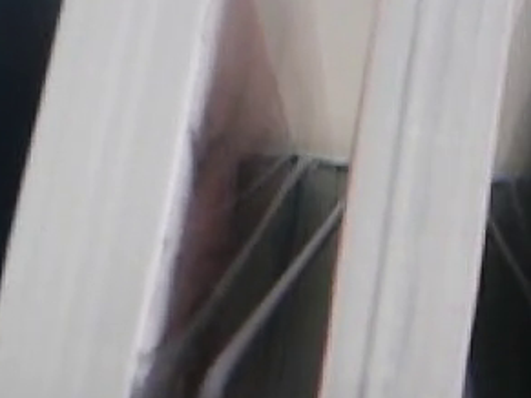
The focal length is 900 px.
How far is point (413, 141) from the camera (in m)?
0.101
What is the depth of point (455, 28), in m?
0.104
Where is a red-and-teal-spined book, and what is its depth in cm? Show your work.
Location: (396, 260)
Endpoints: (331, 324), (467, 338)
Span in pixels = √((467 − 331)² + (338 − 324)²) = 137 px
Real span ≈ 1.5 cm
Depth = focal length × real span ÷ span in pixels = 900 × 1.5 ÷ 137 = 9.9 cm
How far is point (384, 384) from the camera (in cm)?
9.4
